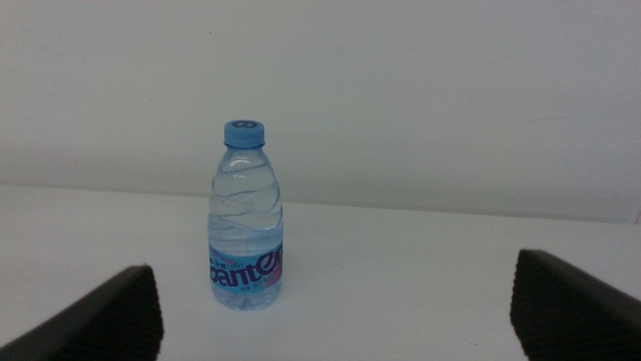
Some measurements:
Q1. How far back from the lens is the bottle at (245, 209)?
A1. Approximately 36.2 centimetres.

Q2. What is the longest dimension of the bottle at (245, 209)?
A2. Looks like 16.4 centimetres.

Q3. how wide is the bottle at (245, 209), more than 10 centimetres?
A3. no

